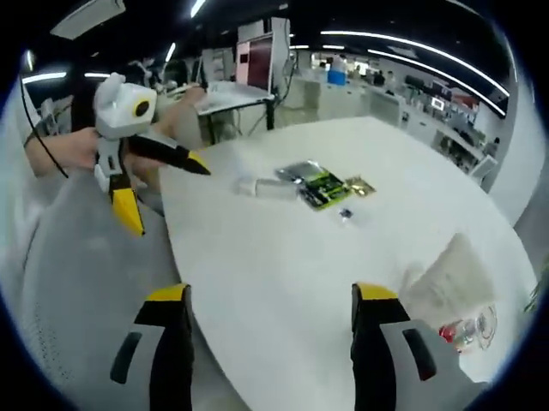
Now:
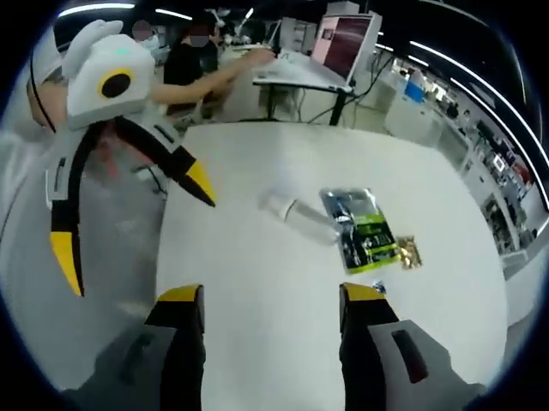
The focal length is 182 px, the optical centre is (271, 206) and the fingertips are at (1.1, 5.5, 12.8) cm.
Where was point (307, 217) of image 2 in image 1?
[272, 185]
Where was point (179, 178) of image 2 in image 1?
[183, 163]
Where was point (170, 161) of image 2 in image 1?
[172, 156]
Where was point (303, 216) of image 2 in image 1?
[267, 185]
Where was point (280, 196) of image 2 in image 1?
[245, 181]
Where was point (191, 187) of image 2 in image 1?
[192, 167]
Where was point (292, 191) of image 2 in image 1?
[252, 177]
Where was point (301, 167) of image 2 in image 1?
[254, 162]
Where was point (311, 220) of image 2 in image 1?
[275, 186]
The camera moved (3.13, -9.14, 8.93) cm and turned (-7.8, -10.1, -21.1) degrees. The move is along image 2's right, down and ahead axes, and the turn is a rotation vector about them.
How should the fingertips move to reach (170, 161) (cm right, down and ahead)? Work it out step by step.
In image 1: (172, 156)
Lens distortion: large, but it has little effect on this depth
Corrected for the turn = (172, 156) rotated by (7.8, 10.1, 21.1) degrees = (233, 106)
Parallax in x = 233 - 170 = 63 px
Pixels from centre = 233 - 271 = -38 px
Depth = (focal length · move right - pixels from centre · move ahead) / parallax = (182 · 3.13 - (-38) · 8.93) / 63 = (569.66 - (-339.34)) / 63 = 909 / 63 = 14.4 cm
Right of the camera ≈ -9.2 cm
Down from the camera ≈ -4.1 cm
Offset = (right, down, depth) - fingertips = (-9.2, -4.1, 14.4) - (1.1, 5.5, 12.8) = (-10.3, -9.6, 1.6) cm
Is that point where the fingertips would close? no
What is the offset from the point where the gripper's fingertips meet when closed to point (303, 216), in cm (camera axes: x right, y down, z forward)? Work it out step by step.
In image 1: (267, 185)
Lens distortion: small
Corrected for the turn = (267, 185) rotated by (7.8, 10.1, 21.1) degrees = (312, 165)
Parallax in y = 165 - 216 = -51 px
Pixels from centre = 165 - 206 = -41 px
Depth = (focal length · move down - pixels from centre · move ahead) / parallax = (182 · (-9.14) - (-41) · 8.93) / (-51) = (-1663.48 - (-366.13)) / (-51) = -1297.35 / (-51) = 25.4 cm
Right of the camera = (x - centre x) · depth / focal length = (303 - 271) · 25.4 / 182 = 4.5 cm
Down from the camera = (y - centre y) · depth / focal length = (216 - 206) · 25.4 / 182 = 1.4 cm
Offset = (right, down, depth) - fingertips = (4.5, 1.4, 25.4) - (1.1, 5.5, 12.8) = (3.4, -4.1, 12.6) cm
Is that point where the fingertips would close? no
